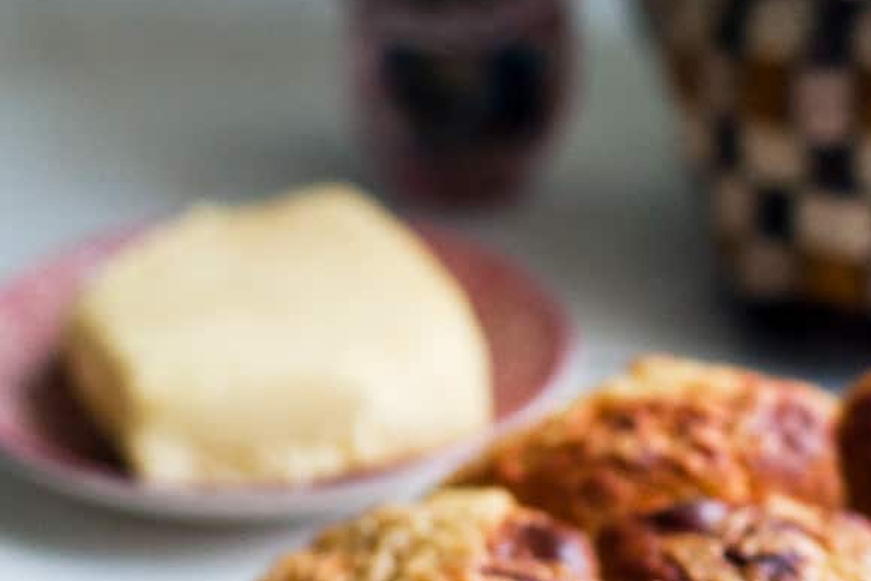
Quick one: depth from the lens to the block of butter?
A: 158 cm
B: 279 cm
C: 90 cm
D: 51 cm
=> C: 90 cm
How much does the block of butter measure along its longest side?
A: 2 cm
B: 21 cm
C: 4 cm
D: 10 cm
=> D: 10 cm
